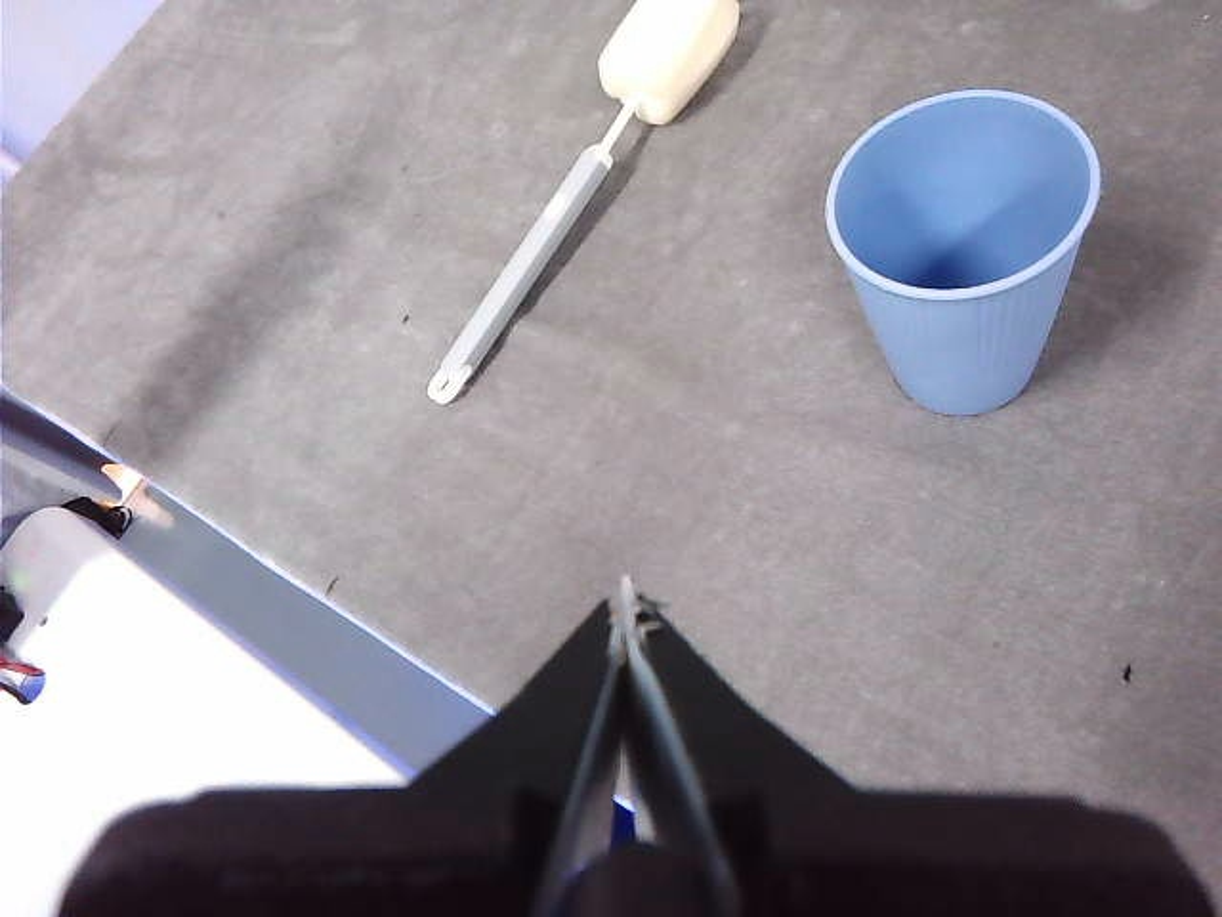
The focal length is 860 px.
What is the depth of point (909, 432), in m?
0.361
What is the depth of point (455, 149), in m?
0.537
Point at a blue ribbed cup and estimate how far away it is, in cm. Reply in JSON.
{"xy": [961, 201], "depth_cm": 32.8}
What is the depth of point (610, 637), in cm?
11.5
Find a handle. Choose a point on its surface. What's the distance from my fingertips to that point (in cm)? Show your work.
Where the fingertips would meet: pixel (625, 622), depth ≈ 13.4 cm
Handle: pixel (592, 167), depth ≈ 46.9 cm
Forward = object depth − fingertip depth = 46.9 − 13.4 = 33.5 cm
Right of the fingertips ≈ -1.8 cm
Down from the fingertips ≈ -18.3 cm
Total distance = √(forward² + right² + down²) = √(33.5² + (-1.8)² + (-18.3)²) = 38.2 cm
